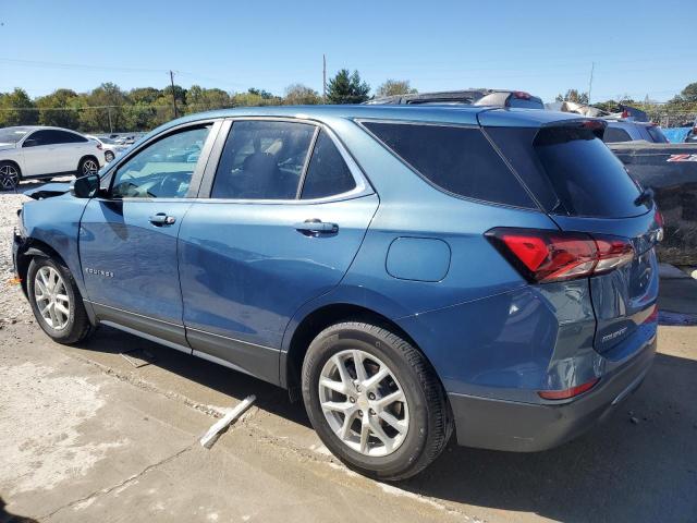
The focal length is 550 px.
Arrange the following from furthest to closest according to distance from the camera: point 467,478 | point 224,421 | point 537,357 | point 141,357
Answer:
point 141,357 → point 224,421 → point 467,478 → point 537,357

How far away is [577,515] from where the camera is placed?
2.53 meters

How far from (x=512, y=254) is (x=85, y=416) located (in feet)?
9.22

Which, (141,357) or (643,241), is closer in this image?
(643,241)

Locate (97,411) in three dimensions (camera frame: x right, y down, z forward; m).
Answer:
(-1.61, 0.96, 3.52)

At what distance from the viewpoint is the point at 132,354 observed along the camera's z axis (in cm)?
441

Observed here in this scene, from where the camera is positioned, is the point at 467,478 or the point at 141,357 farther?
the point at 141,357

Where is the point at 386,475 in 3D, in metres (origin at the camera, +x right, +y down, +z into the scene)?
(0.19, 1.06, 2.71)

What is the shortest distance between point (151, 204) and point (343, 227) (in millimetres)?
1593

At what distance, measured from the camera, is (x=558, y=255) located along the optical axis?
2170mm

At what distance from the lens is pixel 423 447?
2523 millimetres

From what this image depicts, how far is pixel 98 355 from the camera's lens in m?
4.37

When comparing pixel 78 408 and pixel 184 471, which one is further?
pixel 78 408

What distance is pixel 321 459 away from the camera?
3004 mm

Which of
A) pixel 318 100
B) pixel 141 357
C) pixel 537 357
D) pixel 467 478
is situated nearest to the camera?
pixel 537 357

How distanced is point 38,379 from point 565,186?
3.74 meters

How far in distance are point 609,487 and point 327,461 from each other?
56.3 inches

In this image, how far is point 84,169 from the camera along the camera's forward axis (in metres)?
16.7

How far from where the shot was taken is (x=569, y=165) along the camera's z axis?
2.47 m

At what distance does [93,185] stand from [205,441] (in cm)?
209

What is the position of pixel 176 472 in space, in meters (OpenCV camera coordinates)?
(-0.90, 1.11, 2.89)

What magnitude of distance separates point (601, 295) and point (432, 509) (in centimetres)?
126

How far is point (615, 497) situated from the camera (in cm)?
265
